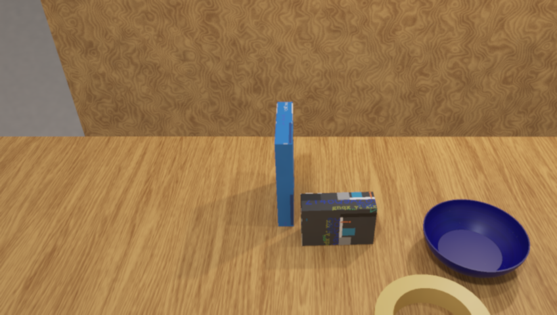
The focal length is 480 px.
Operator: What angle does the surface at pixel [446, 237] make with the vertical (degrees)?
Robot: 89
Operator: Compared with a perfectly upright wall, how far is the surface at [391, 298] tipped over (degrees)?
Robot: 90
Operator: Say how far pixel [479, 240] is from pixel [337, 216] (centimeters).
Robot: 17.2
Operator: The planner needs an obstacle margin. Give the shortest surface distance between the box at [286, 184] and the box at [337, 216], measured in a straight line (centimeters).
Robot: 0.9
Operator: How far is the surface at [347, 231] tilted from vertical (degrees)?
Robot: 0
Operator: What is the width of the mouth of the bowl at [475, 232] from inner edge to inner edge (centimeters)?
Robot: 10.9
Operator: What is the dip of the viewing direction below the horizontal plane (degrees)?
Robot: 36
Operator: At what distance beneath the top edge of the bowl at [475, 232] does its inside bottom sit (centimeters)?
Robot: 3.0
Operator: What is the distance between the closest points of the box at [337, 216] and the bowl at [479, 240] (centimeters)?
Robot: 5.2
